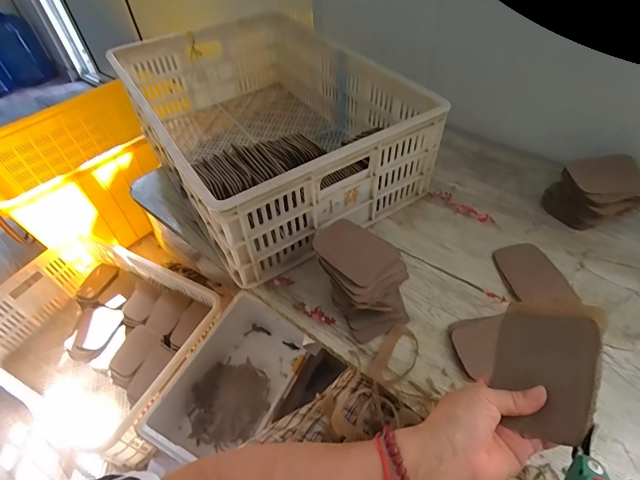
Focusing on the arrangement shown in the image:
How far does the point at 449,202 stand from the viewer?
720 millimetres

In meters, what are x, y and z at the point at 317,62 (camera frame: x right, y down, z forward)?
(-0.007, -0.428, 0.881)

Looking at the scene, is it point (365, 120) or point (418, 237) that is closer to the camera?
point (418, 237)

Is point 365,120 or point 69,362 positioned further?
point 69,362

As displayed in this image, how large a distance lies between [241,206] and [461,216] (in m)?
0.431

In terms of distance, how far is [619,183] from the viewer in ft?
2.009

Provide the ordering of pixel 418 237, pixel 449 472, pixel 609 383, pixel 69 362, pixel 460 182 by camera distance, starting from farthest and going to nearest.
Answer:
pixel 69 362, pixel 460 182, pixel 418 237, pixel 609 383, pixel 449 472

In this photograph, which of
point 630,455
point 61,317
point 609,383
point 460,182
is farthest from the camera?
point 61,317

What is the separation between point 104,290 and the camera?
1295 millimetres

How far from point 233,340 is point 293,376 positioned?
0.295m

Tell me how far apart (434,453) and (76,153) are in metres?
2.109

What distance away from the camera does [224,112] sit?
3.314 feet

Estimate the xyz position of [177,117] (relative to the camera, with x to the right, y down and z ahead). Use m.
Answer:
(-0.399, -0.341, 1.022)

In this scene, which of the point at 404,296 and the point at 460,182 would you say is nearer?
the point at 404,296

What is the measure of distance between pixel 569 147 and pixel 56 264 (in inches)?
64.39

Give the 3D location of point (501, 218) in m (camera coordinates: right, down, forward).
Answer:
(0.338, -0.040, 0.686)

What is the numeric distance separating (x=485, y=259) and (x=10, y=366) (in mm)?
1508

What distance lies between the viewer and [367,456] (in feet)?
1.002

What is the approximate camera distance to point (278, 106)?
3.333ft

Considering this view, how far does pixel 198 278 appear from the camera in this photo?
1.392m

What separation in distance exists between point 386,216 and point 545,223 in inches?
11.23

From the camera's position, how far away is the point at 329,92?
34.97 inches

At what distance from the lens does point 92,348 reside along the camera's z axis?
44.16 inches
